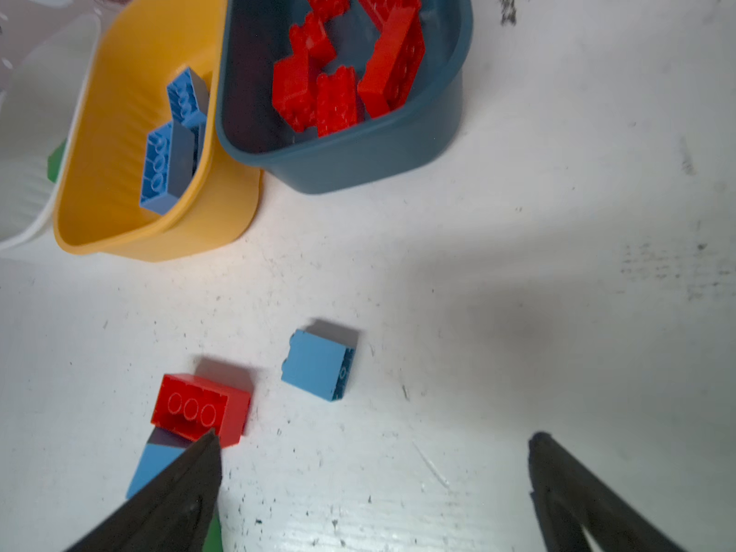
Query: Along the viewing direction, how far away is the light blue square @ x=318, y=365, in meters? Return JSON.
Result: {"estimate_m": 0.192}
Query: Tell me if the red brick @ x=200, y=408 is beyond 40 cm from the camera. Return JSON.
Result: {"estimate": false}
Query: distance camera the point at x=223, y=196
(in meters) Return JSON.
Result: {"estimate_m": 0.219}
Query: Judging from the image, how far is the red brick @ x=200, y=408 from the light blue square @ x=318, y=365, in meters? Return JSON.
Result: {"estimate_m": 0.089}
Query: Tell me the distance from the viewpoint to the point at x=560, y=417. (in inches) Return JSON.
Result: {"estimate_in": 6.0}
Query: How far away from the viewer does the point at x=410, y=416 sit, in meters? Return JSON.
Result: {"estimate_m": 0.180}
